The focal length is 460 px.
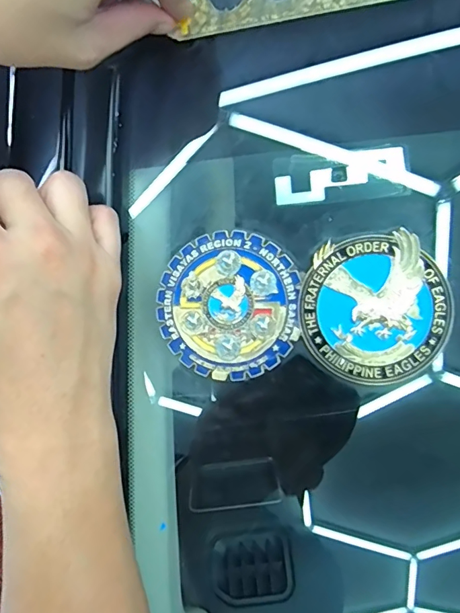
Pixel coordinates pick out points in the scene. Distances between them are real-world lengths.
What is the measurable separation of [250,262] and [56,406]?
0.112 m

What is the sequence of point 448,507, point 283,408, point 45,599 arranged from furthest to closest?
1. point 448,507
2. point 283,408
3. point 45,599

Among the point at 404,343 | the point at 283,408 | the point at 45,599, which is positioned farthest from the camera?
the point at 283,408

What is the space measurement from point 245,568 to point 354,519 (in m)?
0.856

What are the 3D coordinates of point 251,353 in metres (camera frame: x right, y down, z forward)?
(0.011, 0.024, 0.229)

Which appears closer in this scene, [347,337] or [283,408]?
[347,337]

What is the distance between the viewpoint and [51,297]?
19.1 cm

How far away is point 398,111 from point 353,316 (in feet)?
1.756

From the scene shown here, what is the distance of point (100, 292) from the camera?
21.2 centimetres

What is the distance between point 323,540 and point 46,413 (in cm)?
119.8

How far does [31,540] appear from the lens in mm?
188

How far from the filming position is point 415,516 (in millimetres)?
1093

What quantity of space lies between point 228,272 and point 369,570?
110.7 centimetres

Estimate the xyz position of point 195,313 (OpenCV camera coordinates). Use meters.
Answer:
(-0.018, 0.004, 0.234)

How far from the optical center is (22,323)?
18.5 cm

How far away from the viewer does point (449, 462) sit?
3.642 feet

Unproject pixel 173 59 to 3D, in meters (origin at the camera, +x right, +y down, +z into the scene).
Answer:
(-0.030, -0.132, 0.246)

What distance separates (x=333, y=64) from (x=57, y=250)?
1.798 feet

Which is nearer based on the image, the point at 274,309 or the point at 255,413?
the point at 274,309

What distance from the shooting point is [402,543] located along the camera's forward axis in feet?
3.541

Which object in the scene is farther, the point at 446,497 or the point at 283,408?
the point at 446,497

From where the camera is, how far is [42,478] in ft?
0.626

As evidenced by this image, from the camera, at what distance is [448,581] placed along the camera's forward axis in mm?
1163
